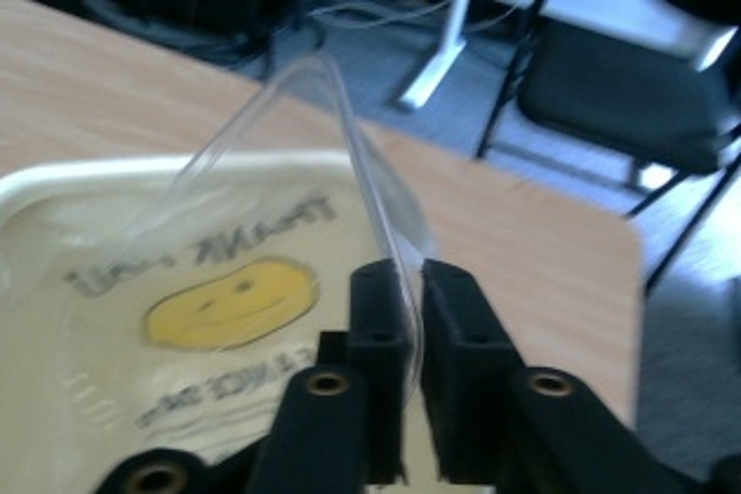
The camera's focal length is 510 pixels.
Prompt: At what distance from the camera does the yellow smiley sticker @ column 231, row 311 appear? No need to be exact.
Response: 27 centimeters

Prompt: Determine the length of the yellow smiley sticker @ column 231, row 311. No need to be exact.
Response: 9 centimeters

